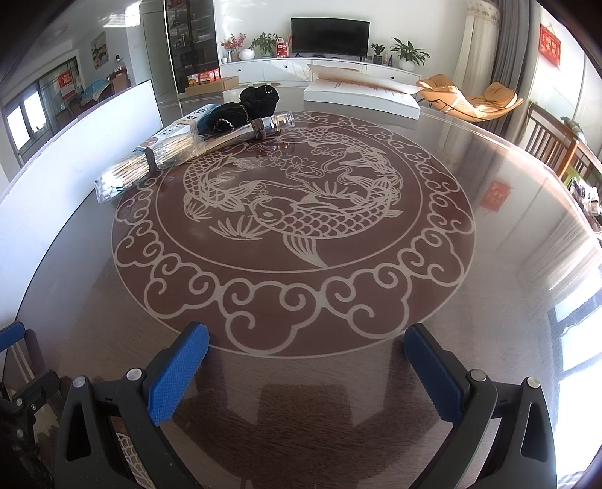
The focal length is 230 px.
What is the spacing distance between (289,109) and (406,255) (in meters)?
0.306

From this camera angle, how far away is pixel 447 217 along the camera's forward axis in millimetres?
167

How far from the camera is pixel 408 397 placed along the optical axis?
0.091 metres

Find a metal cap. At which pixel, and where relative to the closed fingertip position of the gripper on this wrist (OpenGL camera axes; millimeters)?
(281, 121), offset (-27, 190, -102)

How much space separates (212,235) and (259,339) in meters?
0.083

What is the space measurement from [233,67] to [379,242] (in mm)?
3122

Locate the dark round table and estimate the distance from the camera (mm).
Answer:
(489, 309), 117 mm

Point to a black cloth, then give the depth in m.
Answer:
(248, 107), 0.255 m

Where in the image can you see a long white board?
(75, 151)

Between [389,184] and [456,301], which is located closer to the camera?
[456,301]

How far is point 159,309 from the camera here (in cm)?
11.9

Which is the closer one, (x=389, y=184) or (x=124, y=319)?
(x=124, y=319)

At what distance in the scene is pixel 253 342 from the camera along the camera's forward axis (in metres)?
0.110

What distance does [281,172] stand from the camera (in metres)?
0.198

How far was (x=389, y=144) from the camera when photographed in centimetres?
24.3

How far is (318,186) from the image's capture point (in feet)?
0.611

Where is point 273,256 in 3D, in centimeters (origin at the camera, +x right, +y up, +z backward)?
(-1.9, 0.0, -14.3)

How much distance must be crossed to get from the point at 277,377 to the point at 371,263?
0.086 metres

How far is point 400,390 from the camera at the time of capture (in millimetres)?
94

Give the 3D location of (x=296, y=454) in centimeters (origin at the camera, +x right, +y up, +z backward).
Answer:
(-0.3, -9.1, -7.6)

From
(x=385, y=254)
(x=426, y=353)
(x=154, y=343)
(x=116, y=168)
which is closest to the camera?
(x=426, y=353)
